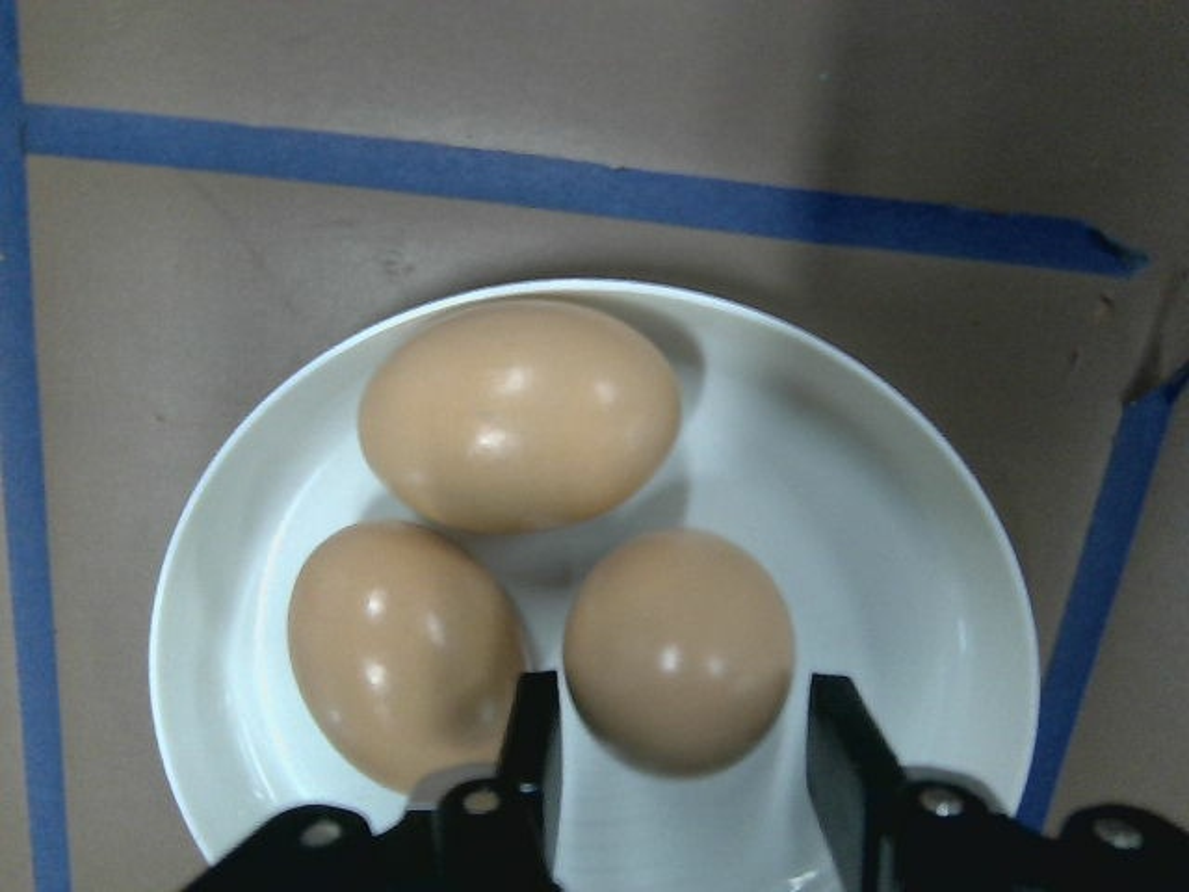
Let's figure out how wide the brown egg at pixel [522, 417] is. 1.6in
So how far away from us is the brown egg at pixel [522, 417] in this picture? 5.8in
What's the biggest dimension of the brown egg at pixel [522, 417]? 2.3in
